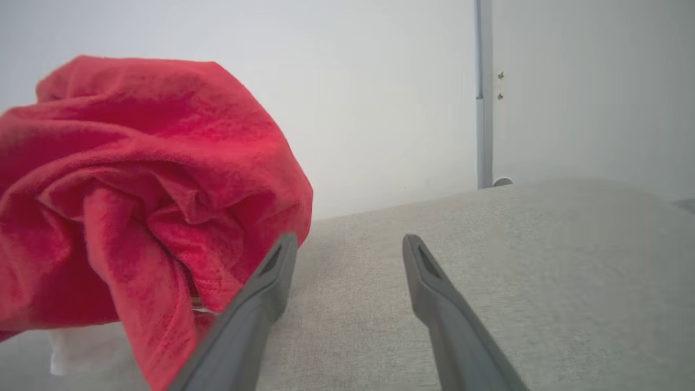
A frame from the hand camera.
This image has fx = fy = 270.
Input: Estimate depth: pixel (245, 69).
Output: 18.2 inches
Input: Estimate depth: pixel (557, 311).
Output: 7.6 inches
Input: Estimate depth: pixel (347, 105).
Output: 19.2 inches
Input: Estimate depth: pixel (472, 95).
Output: 19.3 inches
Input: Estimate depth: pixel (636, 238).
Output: 9.5 inches
